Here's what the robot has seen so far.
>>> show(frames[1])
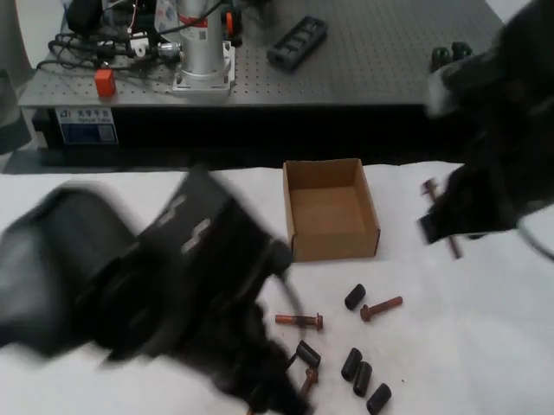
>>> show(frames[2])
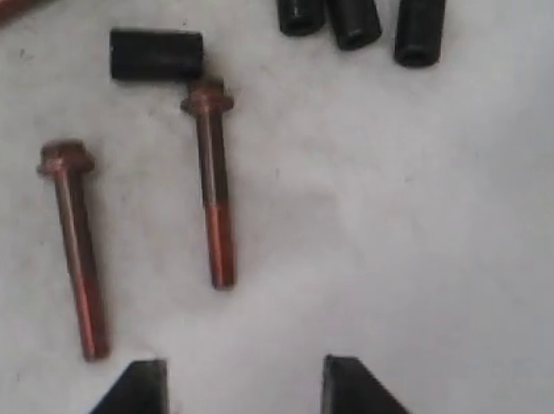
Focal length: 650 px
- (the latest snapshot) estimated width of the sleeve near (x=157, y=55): 1.8 cm
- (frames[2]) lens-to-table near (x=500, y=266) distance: 25.5 cm
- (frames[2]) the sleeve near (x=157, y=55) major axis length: 3.3 cm
